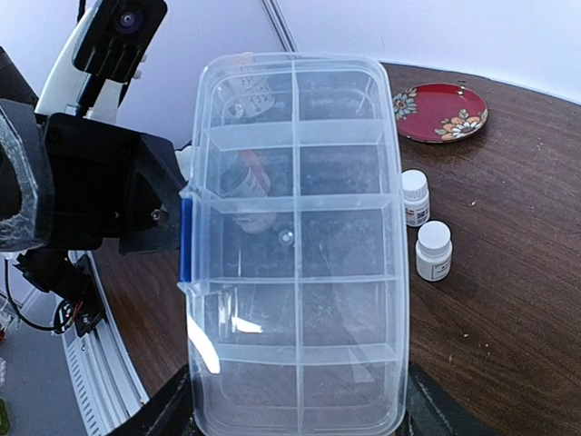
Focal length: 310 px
depth excess of pixel (421, 218) over pixel (58, 64):
19.8cm
pixel (314, 43) camera depth:
73.0cm
measured depth of pixel (310, 416):
8.3cm
pixel (284, 223) depth (from camera):
9.5cm
depth reading for pixel (322, 409):
8.3cm
pixel (369, 259) camera depth:
9.2cm
